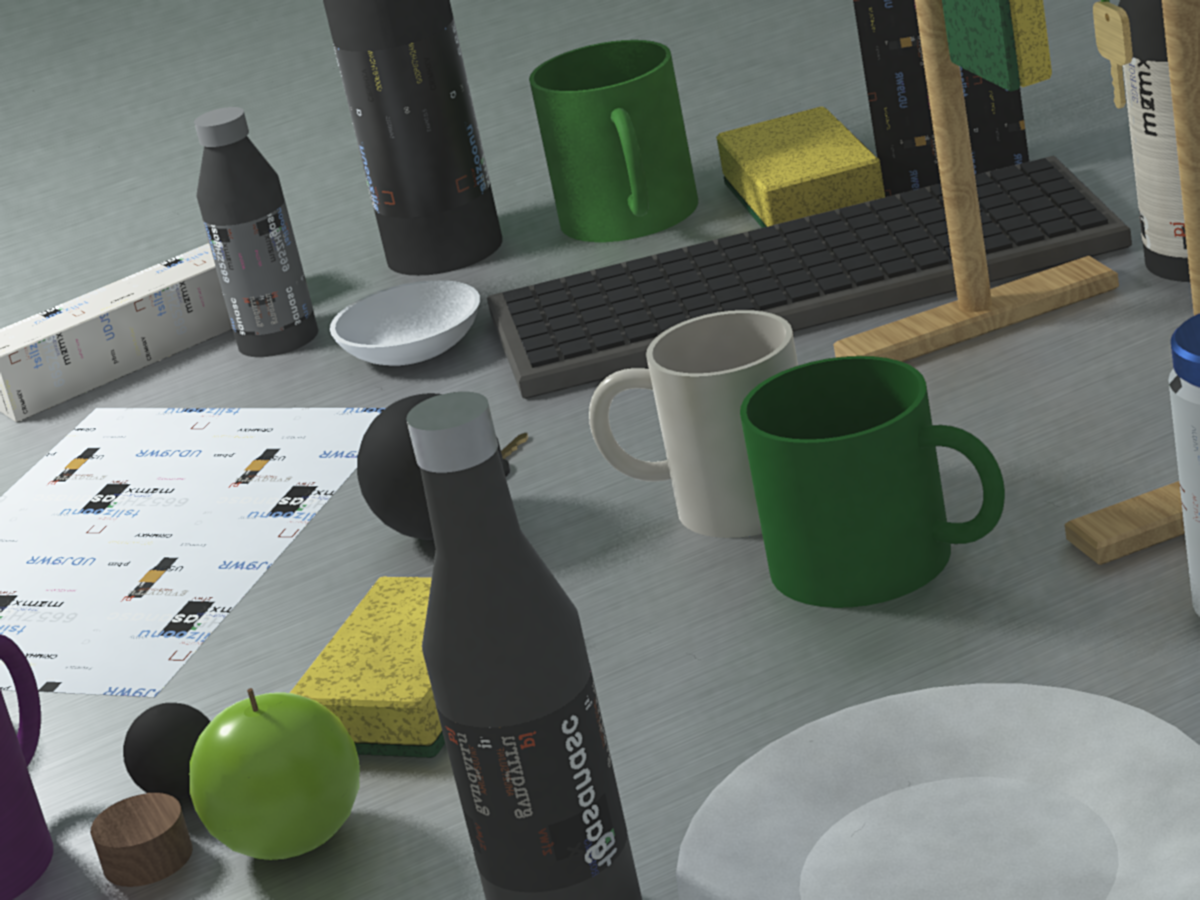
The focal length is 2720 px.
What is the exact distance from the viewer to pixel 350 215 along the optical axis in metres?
1.837

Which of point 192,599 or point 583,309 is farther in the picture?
point 583,309

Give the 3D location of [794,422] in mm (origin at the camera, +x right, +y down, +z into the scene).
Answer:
(93, -13, 1299)

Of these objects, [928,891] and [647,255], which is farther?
[647,255]

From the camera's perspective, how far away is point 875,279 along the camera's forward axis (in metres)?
1.540

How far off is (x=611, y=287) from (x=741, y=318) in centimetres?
25.4

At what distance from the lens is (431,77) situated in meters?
1.662

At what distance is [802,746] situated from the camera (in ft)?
3.705

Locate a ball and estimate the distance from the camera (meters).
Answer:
[163,748], 1.192 meters

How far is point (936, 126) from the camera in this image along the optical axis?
144.1 cm

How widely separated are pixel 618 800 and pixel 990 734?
17.2 centimetres

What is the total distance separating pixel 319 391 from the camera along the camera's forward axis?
5.206 feet

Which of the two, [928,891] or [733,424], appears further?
[733,424]

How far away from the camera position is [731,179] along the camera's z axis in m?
1.729

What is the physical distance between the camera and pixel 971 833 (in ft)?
3.527

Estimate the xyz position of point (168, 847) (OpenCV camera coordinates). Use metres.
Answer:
(-0.184, 0.169, 1.160)

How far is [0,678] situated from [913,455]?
467 millimetres

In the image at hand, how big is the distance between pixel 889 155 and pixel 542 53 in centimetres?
47.1
